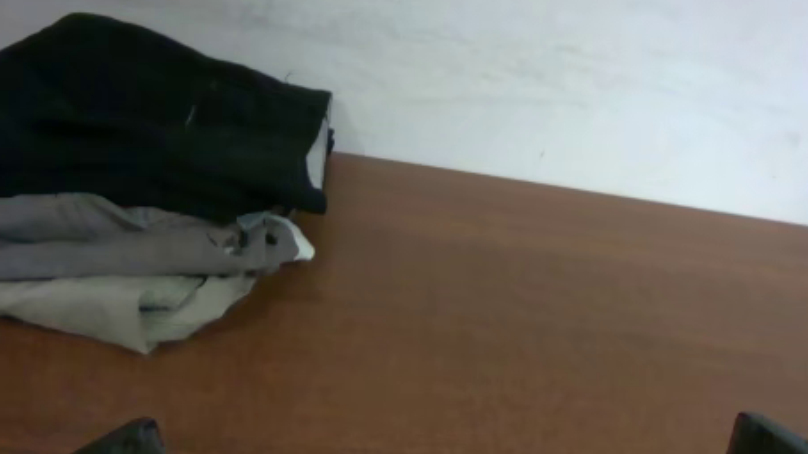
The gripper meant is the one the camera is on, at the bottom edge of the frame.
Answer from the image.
Operator: How far away from the viewer does the garment seen at (x=61, y=234) sit, in m? No need to be exact. Leave out the unit.
Robot: 0.32
Operator: For the garment seen at (x=61, y=234), what's the left/right correction for the gripper, in m? No need to be exact. Leave out the unit. Use signs: + is left.
Robot: +0.22
